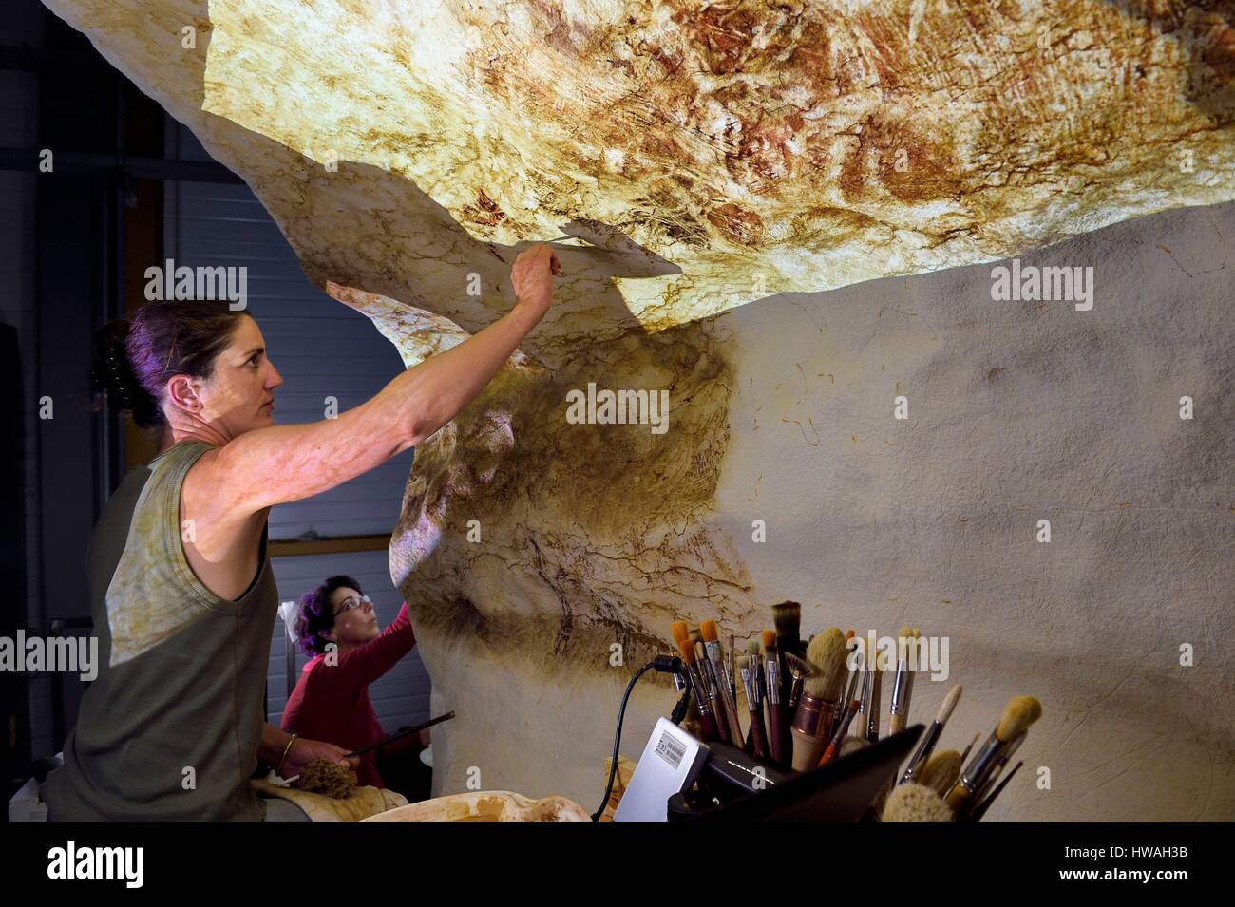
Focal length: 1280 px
The point at (954, 447) sits two hundred seven centimetres from the camera.
From the lens, the olive green tank top at (165, 670) is about one hundred eighty-seven centimetres away.
In camera coordinates, the electrical cord at (621, 713) has a depth of one hundred eighty-one centimetres.
The olive green tank top at (165, 670) lies at a distance from the paintbrush at (819, 699) of about ninety-five centimetres.
